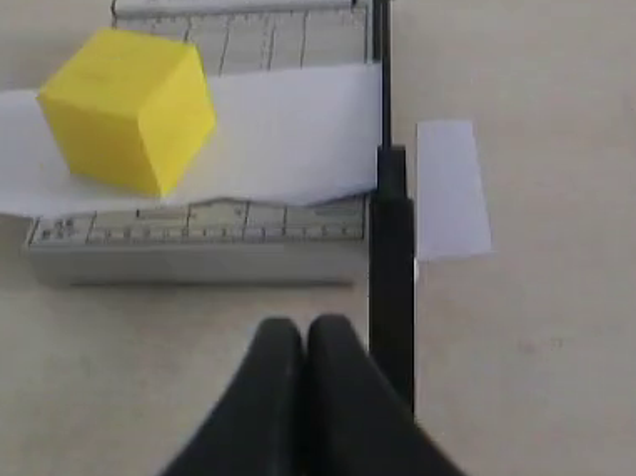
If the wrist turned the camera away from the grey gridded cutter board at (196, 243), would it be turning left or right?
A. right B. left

A

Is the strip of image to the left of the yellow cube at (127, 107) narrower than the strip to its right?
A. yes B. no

A

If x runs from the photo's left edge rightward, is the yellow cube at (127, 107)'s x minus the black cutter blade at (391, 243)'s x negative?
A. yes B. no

A

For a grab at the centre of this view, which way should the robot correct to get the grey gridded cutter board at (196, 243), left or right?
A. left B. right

A

